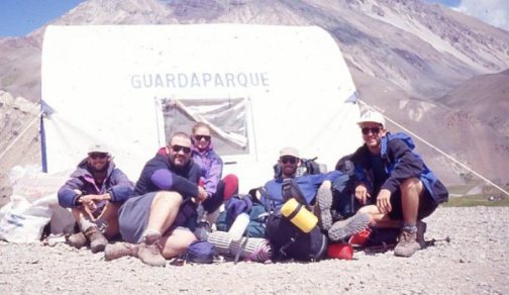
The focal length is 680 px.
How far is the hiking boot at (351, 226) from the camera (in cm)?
525.4
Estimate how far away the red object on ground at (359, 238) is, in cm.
579.3
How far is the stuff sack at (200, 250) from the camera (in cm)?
537.1
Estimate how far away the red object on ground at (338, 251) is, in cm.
538.3
